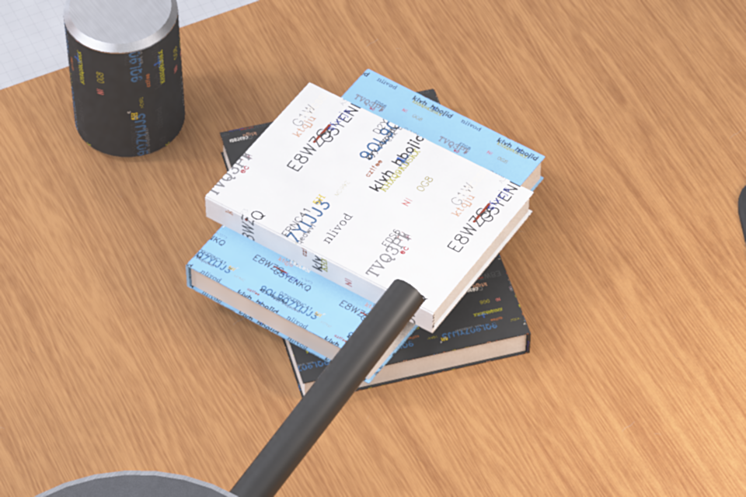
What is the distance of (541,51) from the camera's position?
2.184 metres

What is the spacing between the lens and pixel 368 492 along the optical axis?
194.8 cm

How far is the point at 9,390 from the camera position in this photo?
199.9cm

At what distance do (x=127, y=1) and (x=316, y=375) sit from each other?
28.1 centimetres

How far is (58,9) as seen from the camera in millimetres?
3201

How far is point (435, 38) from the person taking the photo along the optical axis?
2.192 meters

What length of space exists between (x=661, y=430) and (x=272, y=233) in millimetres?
272

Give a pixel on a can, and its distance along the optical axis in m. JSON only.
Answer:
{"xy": [125, 74], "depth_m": 2.054}

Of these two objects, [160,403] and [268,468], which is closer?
[268,468]

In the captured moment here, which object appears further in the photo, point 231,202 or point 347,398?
point 231,202

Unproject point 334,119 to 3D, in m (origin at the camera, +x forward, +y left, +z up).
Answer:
(2.060, 0.025, 0.083)

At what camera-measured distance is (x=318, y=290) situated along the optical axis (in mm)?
1995

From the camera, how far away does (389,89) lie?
2104 mm

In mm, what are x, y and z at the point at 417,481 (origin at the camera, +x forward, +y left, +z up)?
(1954, -27, -142)

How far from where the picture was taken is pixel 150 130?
2.101m

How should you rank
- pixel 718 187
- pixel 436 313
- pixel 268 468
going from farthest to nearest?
1. pixel 718 187
2. pixel 436 313
3. pixel 268 468

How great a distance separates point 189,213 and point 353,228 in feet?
0.462

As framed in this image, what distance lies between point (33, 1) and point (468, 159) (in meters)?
1.228
